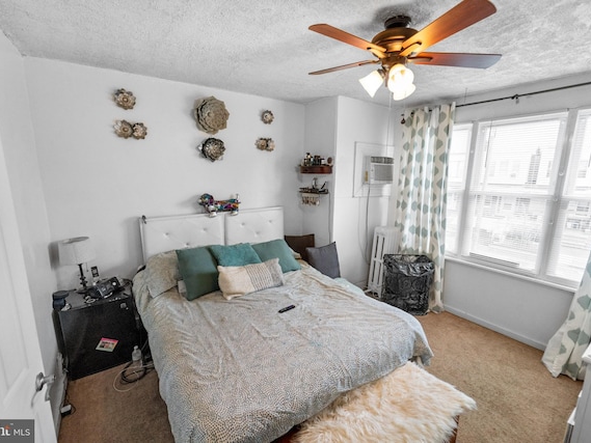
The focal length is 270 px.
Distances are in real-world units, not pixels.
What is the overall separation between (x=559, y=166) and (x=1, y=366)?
12.2ft

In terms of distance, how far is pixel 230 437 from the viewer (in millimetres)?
1121

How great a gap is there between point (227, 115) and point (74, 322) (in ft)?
7.44

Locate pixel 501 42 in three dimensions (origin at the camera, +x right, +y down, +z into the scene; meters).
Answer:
(1.27, -1.11, 1.70)

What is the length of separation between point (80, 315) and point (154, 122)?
5.71 feet

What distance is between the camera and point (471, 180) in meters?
3.03

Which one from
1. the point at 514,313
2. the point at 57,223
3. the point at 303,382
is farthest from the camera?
the point at 514,313

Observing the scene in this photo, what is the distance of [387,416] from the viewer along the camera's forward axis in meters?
1.36

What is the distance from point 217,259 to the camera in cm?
248

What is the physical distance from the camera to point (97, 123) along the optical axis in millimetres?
2329

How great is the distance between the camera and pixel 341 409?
142 cm

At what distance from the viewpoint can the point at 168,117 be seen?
2.63 metres

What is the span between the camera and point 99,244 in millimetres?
2458

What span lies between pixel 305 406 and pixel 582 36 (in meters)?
2.60

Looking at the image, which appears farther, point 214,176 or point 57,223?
point 214,176

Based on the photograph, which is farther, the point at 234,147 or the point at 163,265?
the point at 234,147

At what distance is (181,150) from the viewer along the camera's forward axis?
2.74m

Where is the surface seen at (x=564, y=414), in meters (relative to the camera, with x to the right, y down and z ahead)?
(1.85, 1.33, 1.89)

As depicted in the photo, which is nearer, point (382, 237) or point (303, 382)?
point (303, 382)

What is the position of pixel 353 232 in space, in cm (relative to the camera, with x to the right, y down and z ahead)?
(74, 15, 351)

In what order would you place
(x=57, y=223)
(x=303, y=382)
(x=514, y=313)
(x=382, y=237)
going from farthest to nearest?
(x=382, y=237) → (x=514, y=313) → (x=57, y=223) → (x=303, y=382)

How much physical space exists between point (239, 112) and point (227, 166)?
601 millimetres

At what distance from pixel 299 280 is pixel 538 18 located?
232cm
